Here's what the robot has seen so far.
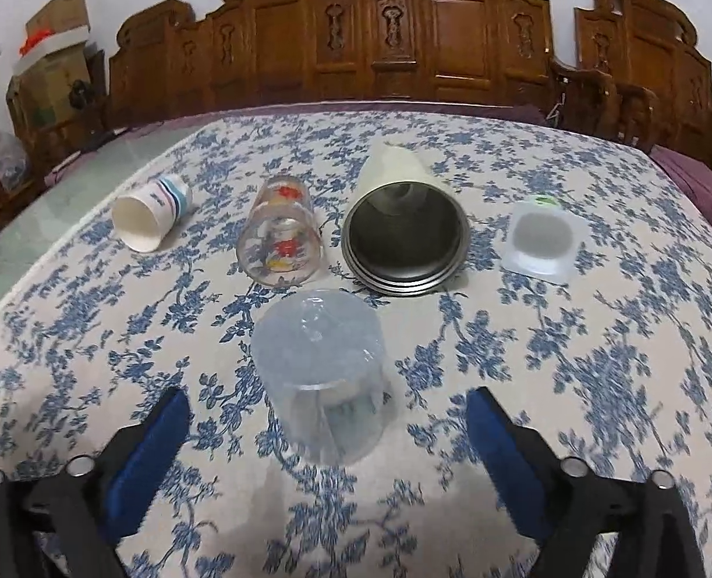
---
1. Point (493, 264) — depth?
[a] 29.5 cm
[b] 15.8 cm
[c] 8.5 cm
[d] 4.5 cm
a
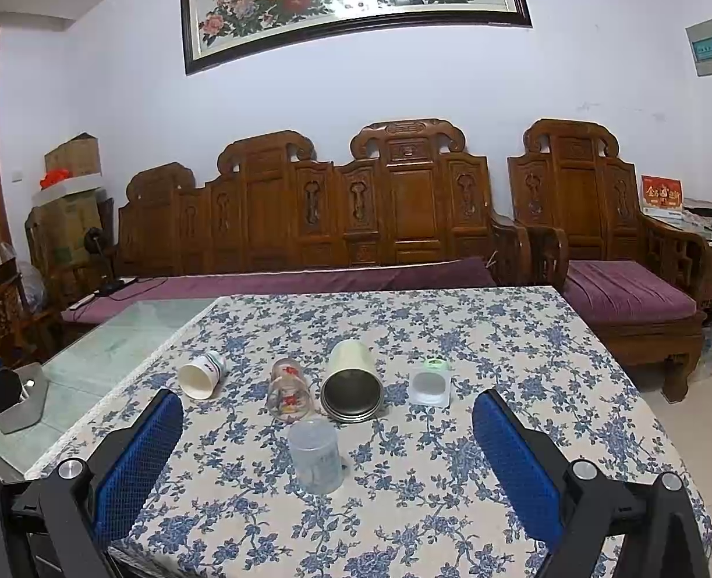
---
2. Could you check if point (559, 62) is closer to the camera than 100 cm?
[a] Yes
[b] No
b
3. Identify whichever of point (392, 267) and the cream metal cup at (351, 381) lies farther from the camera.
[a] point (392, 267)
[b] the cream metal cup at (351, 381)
a
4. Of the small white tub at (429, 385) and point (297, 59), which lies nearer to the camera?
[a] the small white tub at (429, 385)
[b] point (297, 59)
a
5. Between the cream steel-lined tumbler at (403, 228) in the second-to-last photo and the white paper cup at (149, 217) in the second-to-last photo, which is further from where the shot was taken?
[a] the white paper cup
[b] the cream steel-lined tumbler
a
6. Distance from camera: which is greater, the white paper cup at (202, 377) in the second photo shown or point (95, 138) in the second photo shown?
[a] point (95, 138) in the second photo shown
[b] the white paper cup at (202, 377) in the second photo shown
a
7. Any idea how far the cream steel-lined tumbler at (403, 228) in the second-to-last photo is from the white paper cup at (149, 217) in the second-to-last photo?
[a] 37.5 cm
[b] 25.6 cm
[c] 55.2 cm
b
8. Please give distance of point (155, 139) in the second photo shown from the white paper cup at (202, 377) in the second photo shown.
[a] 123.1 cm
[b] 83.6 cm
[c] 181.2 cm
c
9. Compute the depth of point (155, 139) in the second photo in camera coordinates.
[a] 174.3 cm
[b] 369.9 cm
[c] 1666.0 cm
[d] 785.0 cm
a
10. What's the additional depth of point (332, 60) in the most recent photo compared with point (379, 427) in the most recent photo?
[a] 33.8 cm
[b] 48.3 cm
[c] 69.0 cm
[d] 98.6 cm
d
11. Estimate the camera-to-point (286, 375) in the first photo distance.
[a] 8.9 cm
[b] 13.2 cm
b
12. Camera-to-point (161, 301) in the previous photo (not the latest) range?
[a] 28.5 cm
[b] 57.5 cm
a
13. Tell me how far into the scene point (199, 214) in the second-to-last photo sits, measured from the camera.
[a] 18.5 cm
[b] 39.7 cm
b
